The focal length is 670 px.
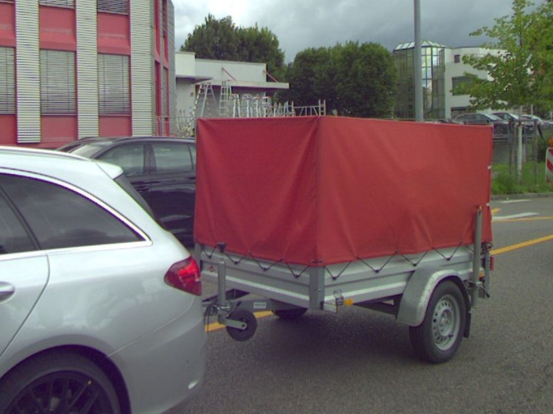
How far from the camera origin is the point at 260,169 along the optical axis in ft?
14.9

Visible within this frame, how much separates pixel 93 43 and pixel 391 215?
18.7 m

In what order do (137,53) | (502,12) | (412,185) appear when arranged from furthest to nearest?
1. (137,53)
2. (502,12)
3. (412,185)

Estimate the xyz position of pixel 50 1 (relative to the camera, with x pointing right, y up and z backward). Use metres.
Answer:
(-7.15, 6.26, -20.13)

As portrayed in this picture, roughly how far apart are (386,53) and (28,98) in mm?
61724

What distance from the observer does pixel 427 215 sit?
4.89 m

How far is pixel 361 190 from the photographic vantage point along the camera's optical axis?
14.6 ft

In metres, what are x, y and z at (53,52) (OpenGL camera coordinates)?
(-7.06, 4.69, -20.34)

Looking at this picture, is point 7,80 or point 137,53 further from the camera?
point 137,53

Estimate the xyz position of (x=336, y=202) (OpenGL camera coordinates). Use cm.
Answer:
(35, 3, -425)

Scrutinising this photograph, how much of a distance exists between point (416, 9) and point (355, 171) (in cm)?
1391

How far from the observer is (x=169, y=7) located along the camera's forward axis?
27.7 m

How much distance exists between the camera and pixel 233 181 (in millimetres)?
4735

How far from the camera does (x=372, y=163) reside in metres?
4.46

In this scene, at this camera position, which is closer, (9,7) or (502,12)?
(9,7)

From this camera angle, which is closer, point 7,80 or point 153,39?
point 7,80

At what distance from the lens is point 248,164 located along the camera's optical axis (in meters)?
4.61

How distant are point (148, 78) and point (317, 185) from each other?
19746mm

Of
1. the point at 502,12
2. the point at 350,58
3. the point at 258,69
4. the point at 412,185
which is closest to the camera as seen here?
the point at 412,185

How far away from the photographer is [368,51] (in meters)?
77.2

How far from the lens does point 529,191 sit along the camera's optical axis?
19.2m

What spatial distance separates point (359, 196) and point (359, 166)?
185 millimetres

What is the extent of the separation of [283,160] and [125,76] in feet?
62.6
